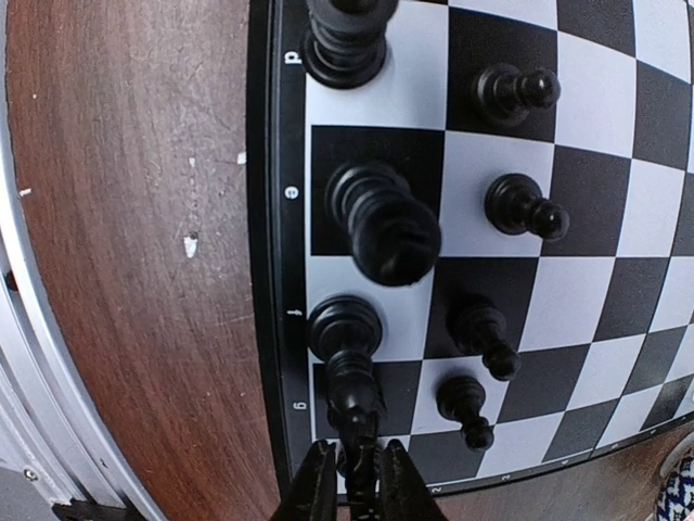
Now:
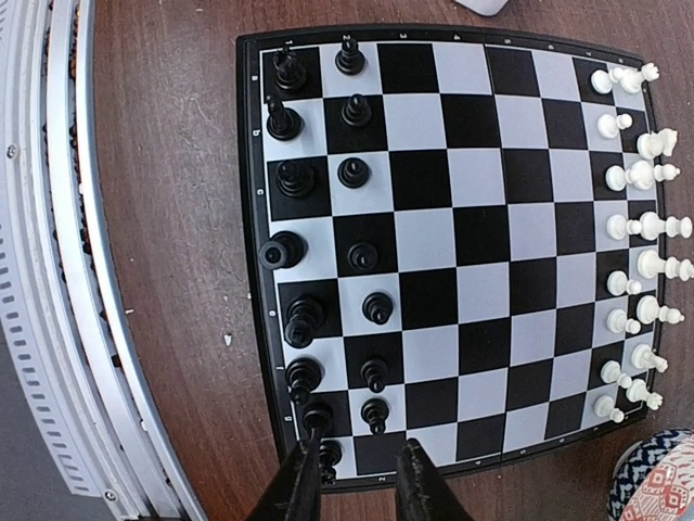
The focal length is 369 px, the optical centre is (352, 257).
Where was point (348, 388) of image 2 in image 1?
[424, 356]
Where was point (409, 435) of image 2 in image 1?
[496, 432]
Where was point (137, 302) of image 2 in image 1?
[37, 174]
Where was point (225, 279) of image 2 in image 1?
[194, 123]
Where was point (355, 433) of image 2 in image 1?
[414, 431]
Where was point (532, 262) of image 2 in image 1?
out of view
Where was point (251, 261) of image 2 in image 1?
[256, 72]
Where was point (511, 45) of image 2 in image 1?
out of view
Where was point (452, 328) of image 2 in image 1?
[607, 263]
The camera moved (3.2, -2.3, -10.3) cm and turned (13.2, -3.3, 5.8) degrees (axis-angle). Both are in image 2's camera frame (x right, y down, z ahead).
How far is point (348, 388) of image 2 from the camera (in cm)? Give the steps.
In image 1: (424, 356)
Lens distortion: small
Corrected for the turn = (424, 356) rotated by (-13.2, 3.3, -5.8) degrees = (470, 447)
Disparity in x = 470 - 348 = 122 px
Pixels from centre = 470 - 352 = 118 px
Depth = (focal length · move right - pixels from centre · move ahead) / disparity = (369 · 3.2 - 118 · (-10.3)) / 122 = (1180.8 - (-1215.4)) / 122 = 2396.2 / 122 = 19.6 cm
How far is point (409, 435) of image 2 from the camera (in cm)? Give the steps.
In image 1: (496, 432)
Lens distortion: too large to triangulate
Estimated depth ≈ 20.0 cm
